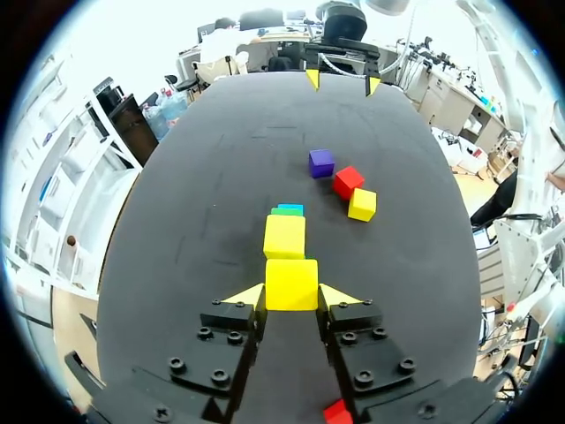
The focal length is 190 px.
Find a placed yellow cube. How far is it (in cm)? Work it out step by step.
Pixel: (284, 235)
Edges: (264, 236), (305, 236)
Apparent span = 305 - 264 = 41 px
Physical span ≈ 3.1 cm
Distance = focal length × physical span / apparent span = 190 × 3.1 / 41 = 14.4 cm
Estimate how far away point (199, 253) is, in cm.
22.4
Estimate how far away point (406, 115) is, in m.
0.385
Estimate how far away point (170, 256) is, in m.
0.220
